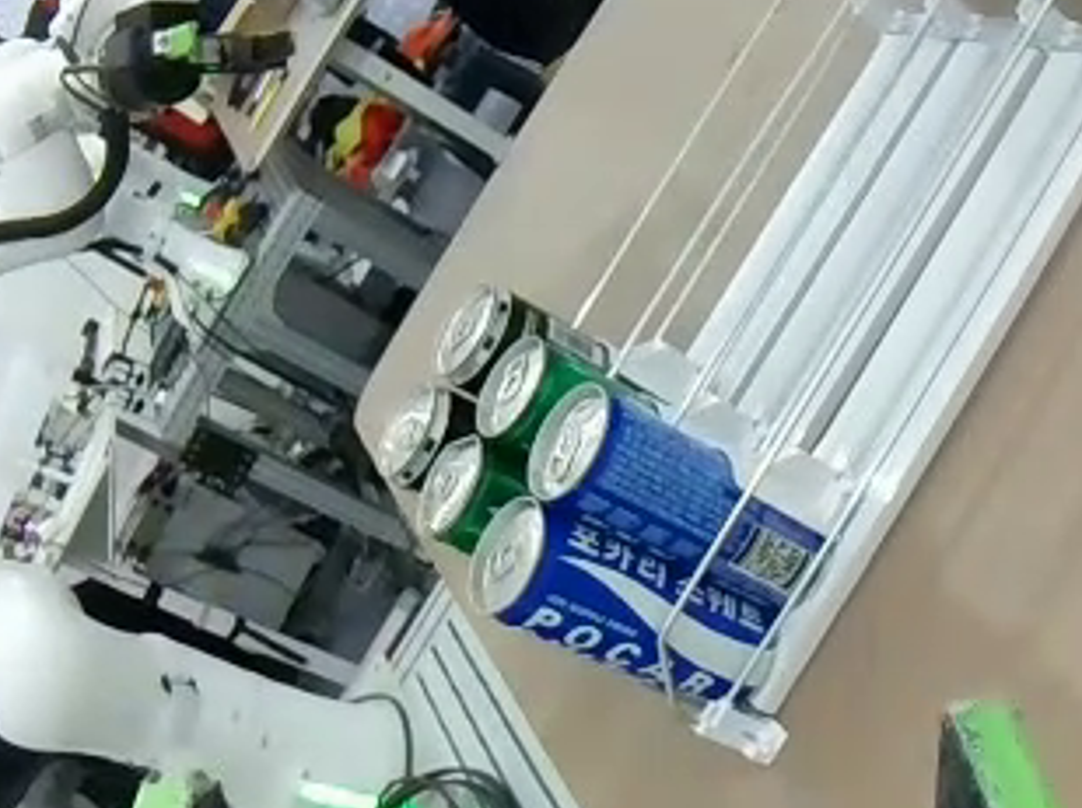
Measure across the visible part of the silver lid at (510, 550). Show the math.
Physical size ≈ 4.7 cm
Opposite edges: (483, 605), (534, 502)
Size in pixels = √((534 - 483)² + (605 - 502)²) = 115 px
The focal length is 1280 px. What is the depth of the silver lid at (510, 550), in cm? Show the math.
Depth = focal length × physical size / size in pixels = 1280 × 4.7 / 115 = 52.3 cm
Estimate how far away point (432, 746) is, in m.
1.075
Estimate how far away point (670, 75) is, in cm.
95.8
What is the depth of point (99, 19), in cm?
97.5
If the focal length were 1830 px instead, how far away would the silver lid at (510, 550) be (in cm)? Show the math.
Depth = focal length × physical size / size in pixels = 1830 × 4.7 / 115 = 74.8 cm
